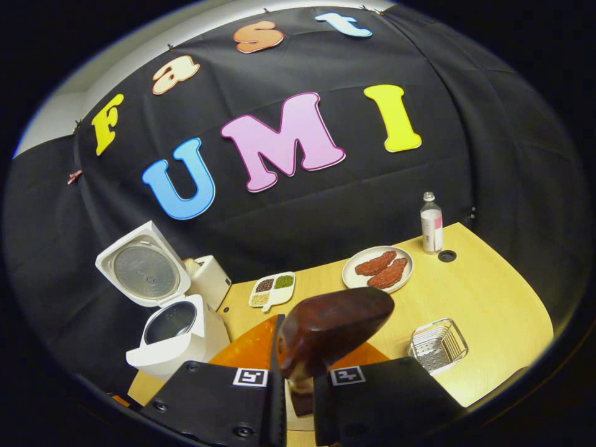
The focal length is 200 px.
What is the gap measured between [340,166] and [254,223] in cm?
37.9

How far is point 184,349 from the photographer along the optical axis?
0.24 m

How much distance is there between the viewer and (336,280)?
0.56m

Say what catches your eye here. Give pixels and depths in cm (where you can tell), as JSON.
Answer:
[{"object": "dark brown spoon", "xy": [332, 329], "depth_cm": 4.9}, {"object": "wire holder", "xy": [437, 346]}, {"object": "meat plate", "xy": [377, 269], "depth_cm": 51.6}, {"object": "cooker", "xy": [177, 335]}, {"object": "bench", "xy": [493, 298]}]

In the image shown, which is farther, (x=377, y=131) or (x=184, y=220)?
(x=184, y=220)

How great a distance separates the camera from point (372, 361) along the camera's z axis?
0.07 metres

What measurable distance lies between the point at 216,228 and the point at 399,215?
710 millimetres

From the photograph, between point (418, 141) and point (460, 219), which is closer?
point (418, 141)

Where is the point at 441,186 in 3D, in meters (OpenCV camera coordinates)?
(0.582, -0.175, 0.645)

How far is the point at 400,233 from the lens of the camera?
28.46 inches

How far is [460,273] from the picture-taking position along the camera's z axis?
362 millimetres

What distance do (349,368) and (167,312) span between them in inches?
23.11

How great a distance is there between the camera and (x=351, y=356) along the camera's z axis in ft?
0.24

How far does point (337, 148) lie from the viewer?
61.5 cm

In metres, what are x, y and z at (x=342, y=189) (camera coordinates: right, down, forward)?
(0.153, -0.132, 0.665)

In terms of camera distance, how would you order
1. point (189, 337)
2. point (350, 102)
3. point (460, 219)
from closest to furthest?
point (189, 337), point (350, 102), point (460, 219)

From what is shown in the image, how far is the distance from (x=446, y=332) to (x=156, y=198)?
1.01m

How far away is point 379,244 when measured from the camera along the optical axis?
743 millimetres
